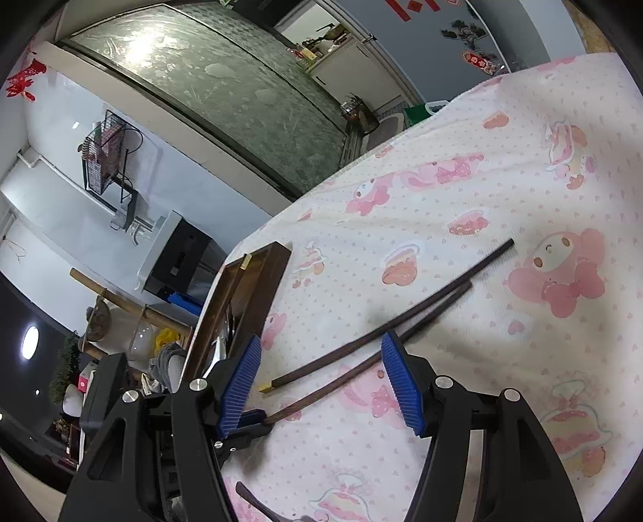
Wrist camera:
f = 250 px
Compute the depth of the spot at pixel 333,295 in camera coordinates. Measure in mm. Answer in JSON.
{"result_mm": 223}
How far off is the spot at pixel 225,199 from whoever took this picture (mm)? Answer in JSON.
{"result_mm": 902}
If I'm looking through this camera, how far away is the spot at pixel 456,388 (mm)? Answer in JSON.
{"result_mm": 69}
